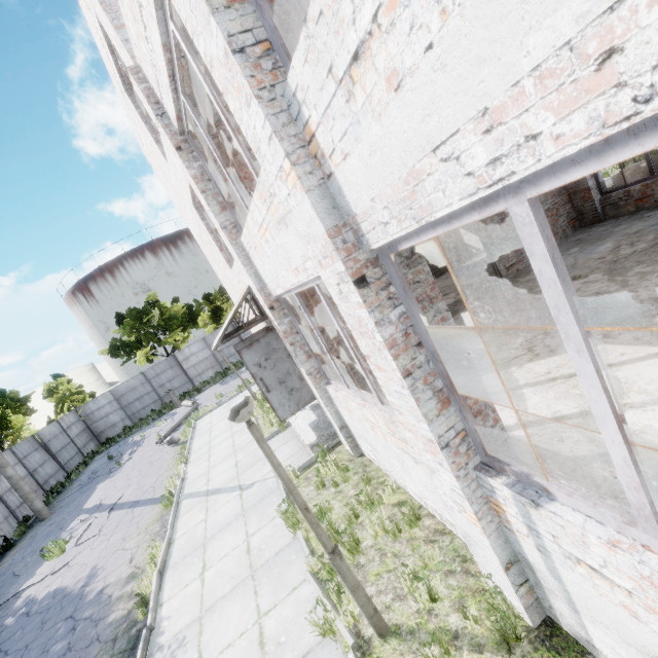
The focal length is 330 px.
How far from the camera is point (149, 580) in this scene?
23.8 feet

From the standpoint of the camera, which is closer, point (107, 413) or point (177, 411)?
point (177, 411)

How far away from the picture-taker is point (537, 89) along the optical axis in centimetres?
109

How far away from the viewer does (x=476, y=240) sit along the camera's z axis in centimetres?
1489

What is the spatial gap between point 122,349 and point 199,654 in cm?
2959

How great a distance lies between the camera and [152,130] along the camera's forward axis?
9562 mm

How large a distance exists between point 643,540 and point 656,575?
17cm

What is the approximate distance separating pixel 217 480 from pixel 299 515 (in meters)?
4.63

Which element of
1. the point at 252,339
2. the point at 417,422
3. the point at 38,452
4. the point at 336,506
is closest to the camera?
the point at 417,422

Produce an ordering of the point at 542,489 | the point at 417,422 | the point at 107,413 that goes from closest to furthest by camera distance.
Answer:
the point at 542,489, the point at 417,422, the point at 107,413

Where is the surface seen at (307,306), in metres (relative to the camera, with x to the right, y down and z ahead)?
(-0.50, -0.52, 7.79)

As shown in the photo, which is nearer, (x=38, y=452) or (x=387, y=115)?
(x=387, y=115)

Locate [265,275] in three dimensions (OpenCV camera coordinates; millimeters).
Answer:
(-1211, -1034, 6301)

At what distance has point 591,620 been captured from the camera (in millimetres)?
2658

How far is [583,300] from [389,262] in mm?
5759

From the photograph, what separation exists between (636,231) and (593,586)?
9.08m

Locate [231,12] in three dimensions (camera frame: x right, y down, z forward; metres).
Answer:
(-0.68, -2.22, 2.31)

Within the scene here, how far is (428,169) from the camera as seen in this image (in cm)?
164

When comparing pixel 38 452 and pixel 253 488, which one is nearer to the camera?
pixel 253 488

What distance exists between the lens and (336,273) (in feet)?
9.21

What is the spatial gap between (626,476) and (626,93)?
184 centimetres

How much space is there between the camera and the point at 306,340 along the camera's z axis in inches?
278

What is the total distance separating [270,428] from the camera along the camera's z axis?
11930mm
